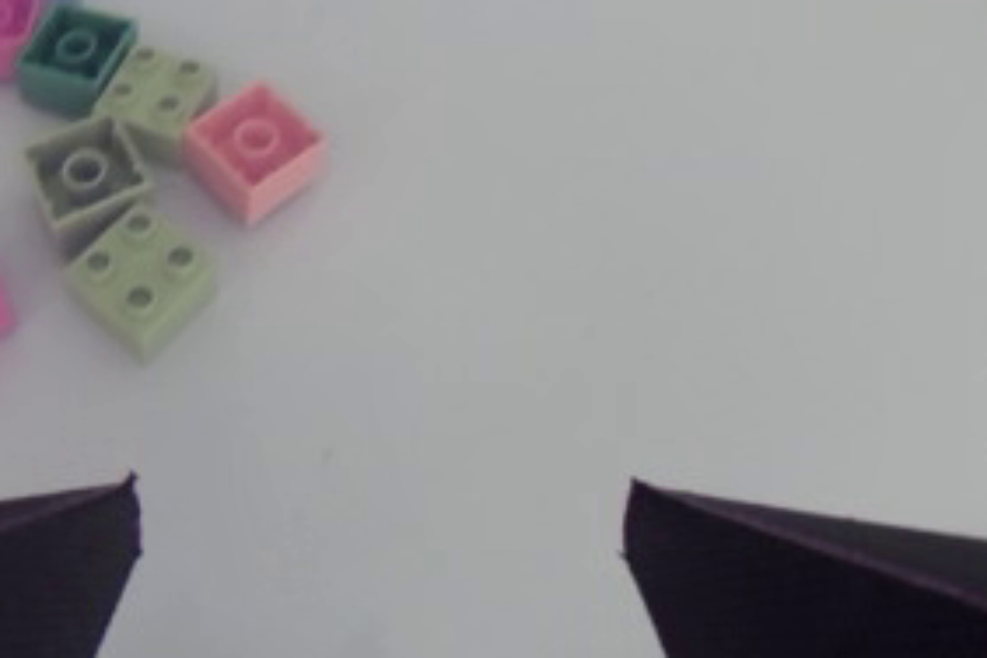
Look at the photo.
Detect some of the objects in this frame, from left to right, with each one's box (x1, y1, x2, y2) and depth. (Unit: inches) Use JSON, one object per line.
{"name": "light green toy block", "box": [24, 116, 154, 252], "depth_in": 8.9}
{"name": "light green toy block", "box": [66, 206, 217, 360], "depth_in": 8.5}
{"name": "light green toy block", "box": [94, 46, 217, 164], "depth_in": 9.4}
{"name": "pink toy block", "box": [186, 84, 326, 224], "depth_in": 9.5}

